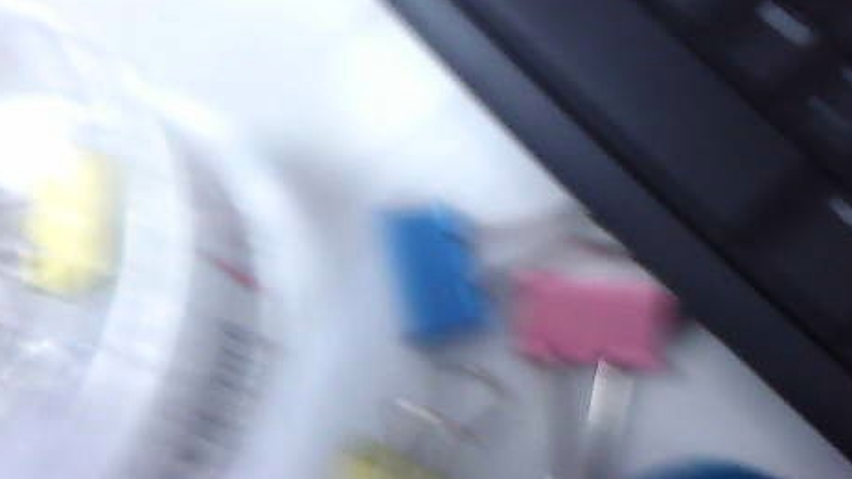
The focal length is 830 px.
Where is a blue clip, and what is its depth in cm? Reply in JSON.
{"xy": [437, 275], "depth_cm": 15.7}
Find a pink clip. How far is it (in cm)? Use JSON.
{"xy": [595, 319], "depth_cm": 15.3}
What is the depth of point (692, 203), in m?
0.148
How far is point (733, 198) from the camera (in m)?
0.146
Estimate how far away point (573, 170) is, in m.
0.158
